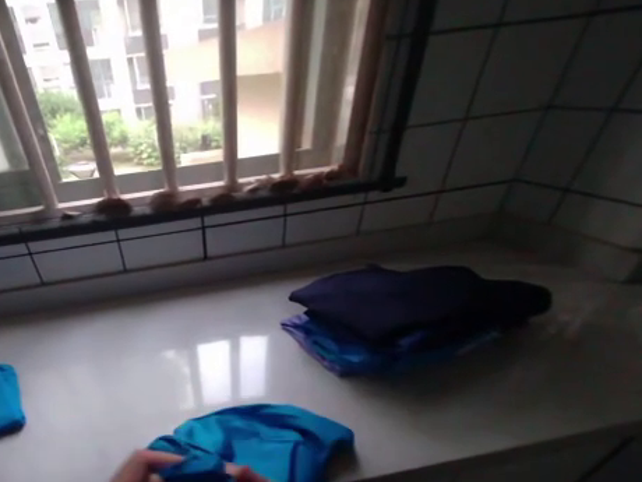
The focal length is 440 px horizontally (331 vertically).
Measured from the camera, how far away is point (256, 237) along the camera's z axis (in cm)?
83.9

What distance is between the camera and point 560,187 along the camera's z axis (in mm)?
967

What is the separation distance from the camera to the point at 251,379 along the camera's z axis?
1.15 m

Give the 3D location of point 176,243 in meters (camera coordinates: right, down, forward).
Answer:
(-0.239, -0.006, 0.760)

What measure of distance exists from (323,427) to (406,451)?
0.351ft

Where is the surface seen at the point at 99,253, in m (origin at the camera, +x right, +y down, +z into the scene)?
(-0.359, 0.011, 0.700)

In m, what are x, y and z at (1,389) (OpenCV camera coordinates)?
(-0.387, 0.233, 0.434)

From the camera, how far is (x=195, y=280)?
81.9 centimetres

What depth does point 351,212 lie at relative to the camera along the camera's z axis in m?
0.91

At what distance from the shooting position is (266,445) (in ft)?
1.30

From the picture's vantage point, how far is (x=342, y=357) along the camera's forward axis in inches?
22.33

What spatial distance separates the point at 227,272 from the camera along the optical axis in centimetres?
85.1

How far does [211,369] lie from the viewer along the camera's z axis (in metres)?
0.98
